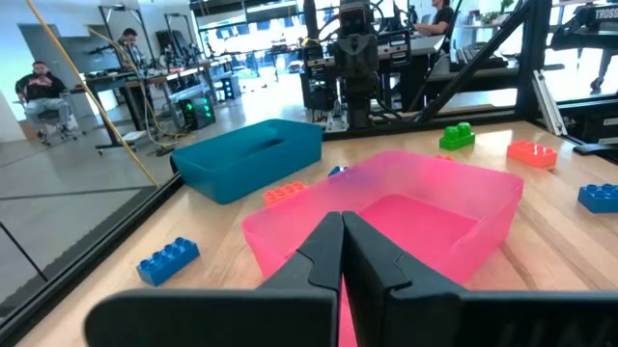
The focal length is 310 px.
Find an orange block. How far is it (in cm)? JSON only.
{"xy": [539, 155], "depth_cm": 47.6}
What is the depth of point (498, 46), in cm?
62.5
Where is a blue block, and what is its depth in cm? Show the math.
Location: (168, 260)
Edge pixels: (161, 250), (176, 272)
Size in pixels = √((176 - 161)² + (272 - 250)²) = 27 px
Actual size ≈ 3.1 cm
Depth = focal length · actual size / size in pixels = 310 · 3.1 / 27 = 35.6 cm
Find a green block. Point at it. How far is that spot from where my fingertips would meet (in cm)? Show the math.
Where the fingertips would meet: at (340, 231), depth ≈ 11.0 cm
Green block: at (458, 138), depth ≈ 58.7 cm
Ahead = object depth - fingertip depth = 58.7 - 11.0 = 47.7 cm
Right of the fingertips ≈ 26.6 cm
Down from the fingertips ≈ -9.1 cm
Distance = √(ahead² + right² + down²) = √(47.7² + 26.6² + (-9.1)²) = 55.4 cm
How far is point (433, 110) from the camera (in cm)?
69.3
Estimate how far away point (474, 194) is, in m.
0.371
